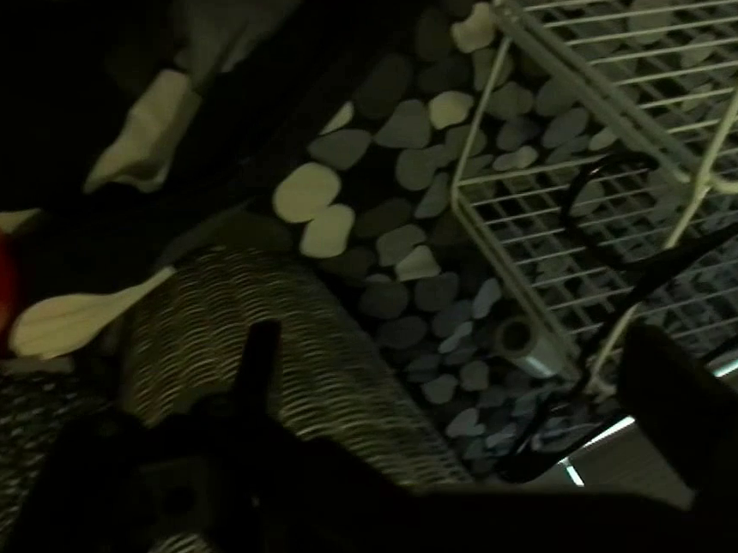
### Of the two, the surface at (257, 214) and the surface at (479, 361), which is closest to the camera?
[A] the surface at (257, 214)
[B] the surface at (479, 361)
A

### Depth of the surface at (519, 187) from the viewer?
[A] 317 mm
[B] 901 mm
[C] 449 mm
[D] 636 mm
D

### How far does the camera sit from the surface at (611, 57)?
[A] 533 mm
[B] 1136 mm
A

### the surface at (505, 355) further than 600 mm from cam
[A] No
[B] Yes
B

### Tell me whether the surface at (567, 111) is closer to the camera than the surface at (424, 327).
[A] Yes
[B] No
A

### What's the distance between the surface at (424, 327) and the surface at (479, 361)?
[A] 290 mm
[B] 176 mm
B

